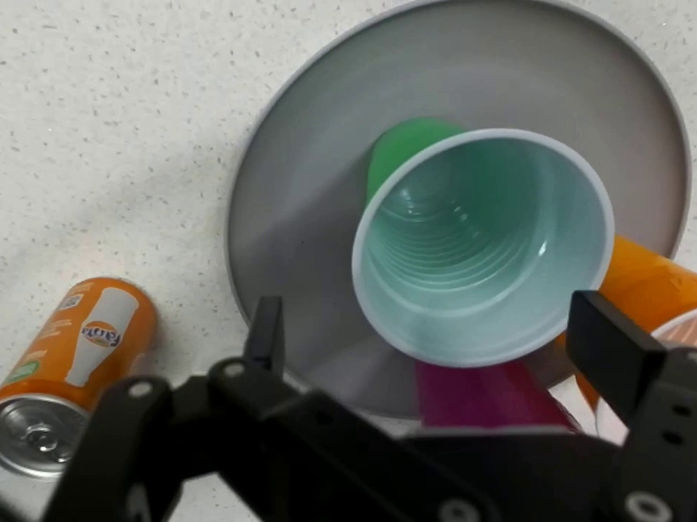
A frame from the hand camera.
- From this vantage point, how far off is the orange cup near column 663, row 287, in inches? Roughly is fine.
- Roughly 9 inches.
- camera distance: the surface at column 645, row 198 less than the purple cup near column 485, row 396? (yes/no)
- No.
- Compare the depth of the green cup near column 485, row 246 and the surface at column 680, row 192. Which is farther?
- The surface at column 680, row 192.
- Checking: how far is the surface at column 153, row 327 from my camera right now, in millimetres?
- Roughly 319 millimetres.
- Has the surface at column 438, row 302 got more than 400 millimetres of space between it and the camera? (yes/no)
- No.
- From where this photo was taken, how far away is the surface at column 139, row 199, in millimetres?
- Roughly 293 millimetres.
